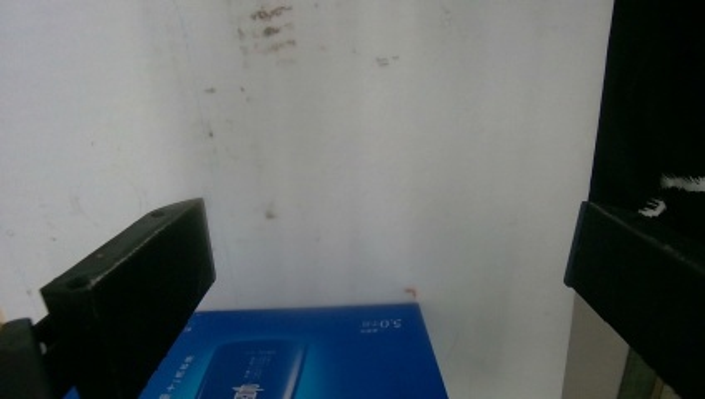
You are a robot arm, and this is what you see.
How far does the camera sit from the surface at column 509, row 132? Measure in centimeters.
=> 27.1 cm
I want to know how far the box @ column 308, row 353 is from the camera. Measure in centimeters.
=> 25.5 cm
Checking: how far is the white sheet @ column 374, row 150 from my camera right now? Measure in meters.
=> 0.274 m
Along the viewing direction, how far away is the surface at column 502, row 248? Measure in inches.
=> 11.8 in
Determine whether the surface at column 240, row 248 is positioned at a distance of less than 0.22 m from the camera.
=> no
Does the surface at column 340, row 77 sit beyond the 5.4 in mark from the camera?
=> yes
